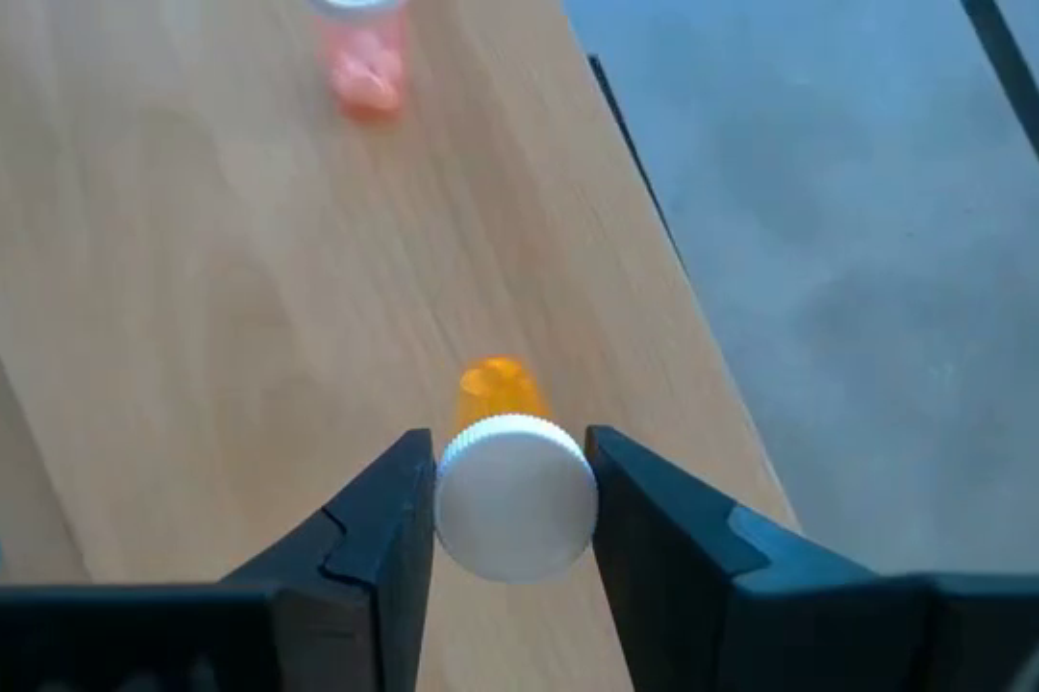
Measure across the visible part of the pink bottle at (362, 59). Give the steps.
True size ~ 2.4 cm
Edge pixels: (322, 59), (403, 59)
Size in the image = 403 - 322 = 81 px
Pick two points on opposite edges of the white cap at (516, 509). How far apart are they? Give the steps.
True size ~ 2.6 cm
Edge pixels: (516, 414), (516, 581)
Size in the image = 581 - 414 = 167 px
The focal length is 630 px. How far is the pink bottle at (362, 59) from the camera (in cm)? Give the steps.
Depth = focal length * true size / size in the image = 630 * 2.4 / 81 = 18.7 cm
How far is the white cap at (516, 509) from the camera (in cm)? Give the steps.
Depth = focal length * true size / size in the image = 630 * 2.6 / 167 = 9.8 cm
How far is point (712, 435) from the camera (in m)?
0.188
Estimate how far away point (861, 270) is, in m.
1.233
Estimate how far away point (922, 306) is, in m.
1.238
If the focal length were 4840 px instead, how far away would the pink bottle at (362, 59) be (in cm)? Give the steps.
Depth = focal length * true size / size in the image = 4840 * 2.4 / 81 = 143.4 cm
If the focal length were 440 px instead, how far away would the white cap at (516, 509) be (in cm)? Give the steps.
Depth = focal length * true size / size in the image = 440 * 2.6 / 167 = 6.9 cm
